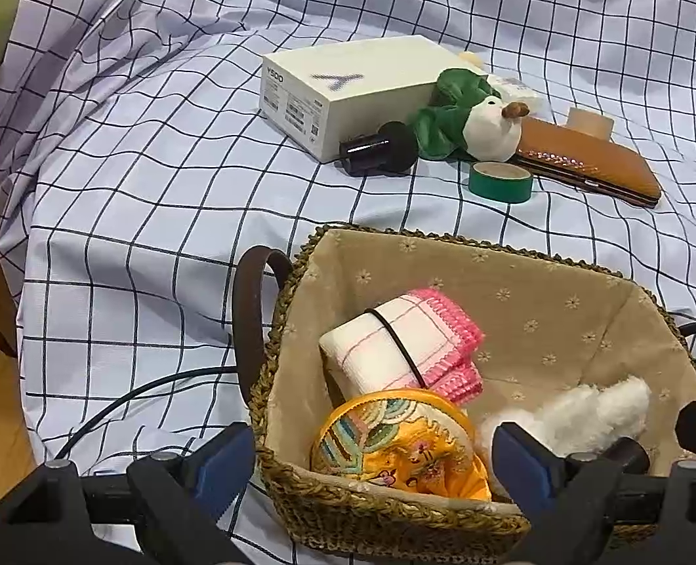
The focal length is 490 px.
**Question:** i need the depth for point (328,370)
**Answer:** 27.6 cm

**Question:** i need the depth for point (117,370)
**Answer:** 31.1 cm

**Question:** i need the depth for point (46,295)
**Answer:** 30.3 cm

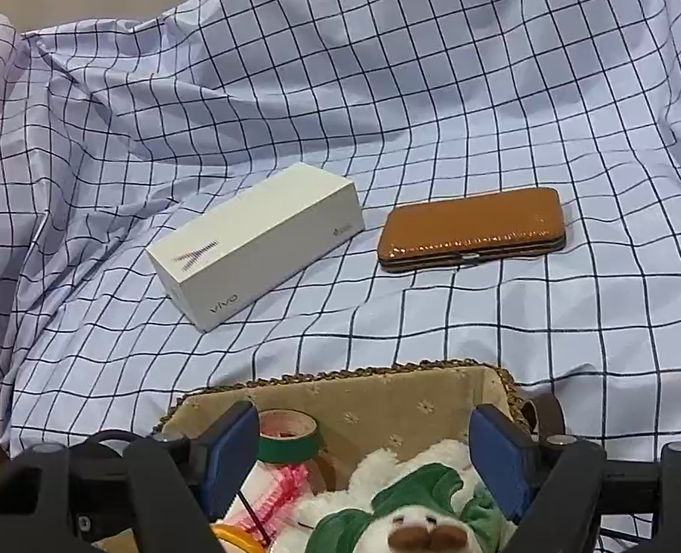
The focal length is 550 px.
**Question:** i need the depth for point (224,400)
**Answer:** 37.8 cm

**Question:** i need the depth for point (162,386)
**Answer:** 41.0 cm

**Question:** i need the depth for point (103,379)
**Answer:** 45.6 cm

